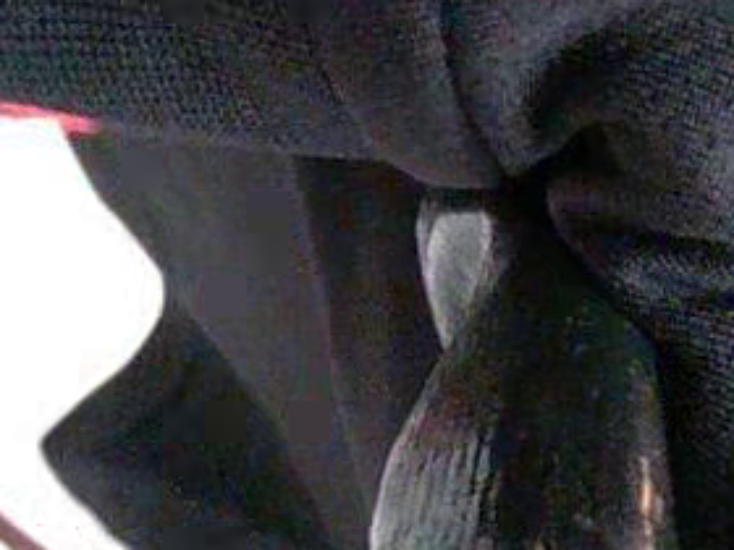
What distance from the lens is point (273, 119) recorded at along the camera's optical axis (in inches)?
3.09

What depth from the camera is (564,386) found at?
6.1 centimetres

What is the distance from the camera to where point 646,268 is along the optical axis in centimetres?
6.4

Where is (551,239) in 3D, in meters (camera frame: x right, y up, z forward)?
(0.012, 0.002, 0.069)

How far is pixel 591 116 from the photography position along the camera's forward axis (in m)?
0.063

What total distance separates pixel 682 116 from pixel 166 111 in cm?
4.0

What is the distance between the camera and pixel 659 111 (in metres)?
0.059

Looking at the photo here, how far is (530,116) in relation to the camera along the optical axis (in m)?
0.066

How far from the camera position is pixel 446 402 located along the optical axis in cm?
6.5

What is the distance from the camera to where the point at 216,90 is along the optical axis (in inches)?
3.10

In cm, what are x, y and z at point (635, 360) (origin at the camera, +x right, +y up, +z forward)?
(1.6, -0.5, 6.2)

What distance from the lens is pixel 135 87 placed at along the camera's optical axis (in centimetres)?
8.1

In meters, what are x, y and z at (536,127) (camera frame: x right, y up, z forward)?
(0.011, 0.009, 0.067)
